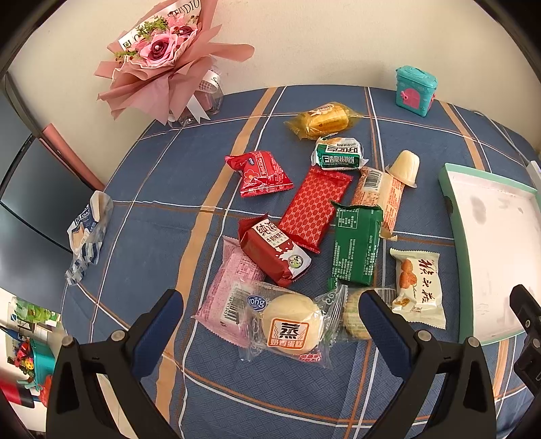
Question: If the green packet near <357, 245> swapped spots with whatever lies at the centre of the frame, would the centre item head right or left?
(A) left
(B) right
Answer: (B) right

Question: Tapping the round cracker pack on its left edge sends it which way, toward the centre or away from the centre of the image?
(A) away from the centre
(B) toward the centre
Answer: (A) away from the centre

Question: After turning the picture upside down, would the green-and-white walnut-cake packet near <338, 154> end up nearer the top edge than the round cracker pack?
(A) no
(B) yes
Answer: (A) no

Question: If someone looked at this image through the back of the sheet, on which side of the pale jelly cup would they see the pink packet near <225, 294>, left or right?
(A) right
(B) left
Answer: (A) right

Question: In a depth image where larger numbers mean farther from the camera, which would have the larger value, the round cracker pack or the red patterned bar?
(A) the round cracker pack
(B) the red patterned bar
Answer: (B) the red patterned bar

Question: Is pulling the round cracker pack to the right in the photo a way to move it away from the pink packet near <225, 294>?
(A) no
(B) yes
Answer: (B) yes

